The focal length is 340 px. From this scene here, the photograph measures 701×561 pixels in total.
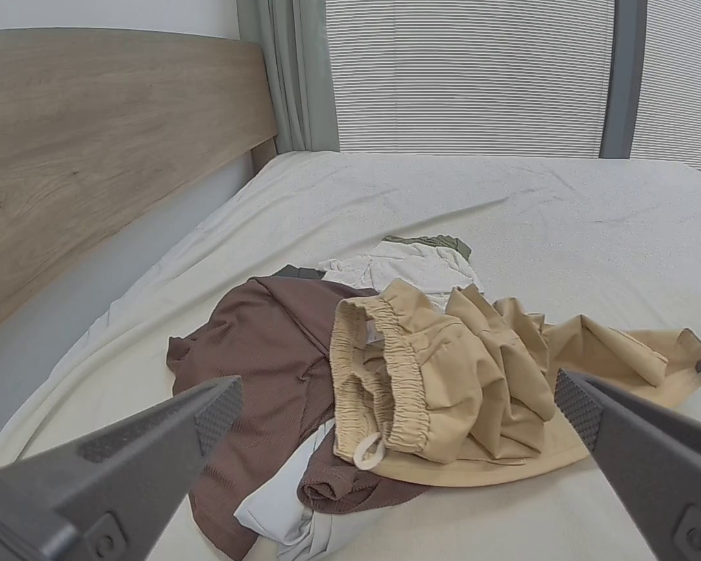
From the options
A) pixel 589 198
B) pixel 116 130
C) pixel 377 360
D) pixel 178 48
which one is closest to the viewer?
pixel 377 360

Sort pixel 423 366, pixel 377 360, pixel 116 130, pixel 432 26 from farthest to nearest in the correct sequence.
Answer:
1. pixel 432 26
2. pixel 116 130
3. pixel 377 360
4. pixel 423 366

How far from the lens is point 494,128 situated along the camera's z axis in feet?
4.314

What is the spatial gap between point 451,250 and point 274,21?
1.142 metres

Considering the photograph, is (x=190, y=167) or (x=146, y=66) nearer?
(x=146, y=66)

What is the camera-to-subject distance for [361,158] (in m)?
1.236

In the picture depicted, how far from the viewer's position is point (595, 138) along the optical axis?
1.272m

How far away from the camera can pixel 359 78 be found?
1.273 m

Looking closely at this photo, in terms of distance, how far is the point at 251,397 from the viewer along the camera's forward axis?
367mm

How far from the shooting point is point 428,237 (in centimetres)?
70.3

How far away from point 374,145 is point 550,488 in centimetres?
141.2

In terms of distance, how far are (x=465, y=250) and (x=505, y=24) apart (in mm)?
1187

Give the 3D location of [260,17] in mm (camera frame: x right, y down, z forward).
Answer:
(-388, -1002, 1048)

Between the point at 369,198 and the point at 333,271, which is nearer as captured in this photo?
the point at 333,271

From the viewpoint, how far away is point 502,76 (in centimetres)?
118.7

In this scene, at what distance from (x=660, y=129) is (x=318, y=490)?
6.339 feet

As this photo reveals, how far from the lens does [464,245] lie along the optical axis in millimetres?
626

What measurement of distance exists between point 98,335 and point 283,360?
0.331 meters

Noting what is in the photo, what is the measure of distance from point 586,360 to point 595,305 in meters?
0.188

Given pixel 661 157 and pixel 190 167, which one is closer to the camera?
pixel 190 167

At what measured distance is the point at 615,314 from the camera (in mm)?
453

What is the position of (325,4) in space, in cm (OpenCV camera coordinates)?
(-13.7, -114.0, 111.3)

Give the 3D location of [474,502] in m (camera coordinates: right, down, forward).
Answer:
(0.111, 0.221, 0.290)
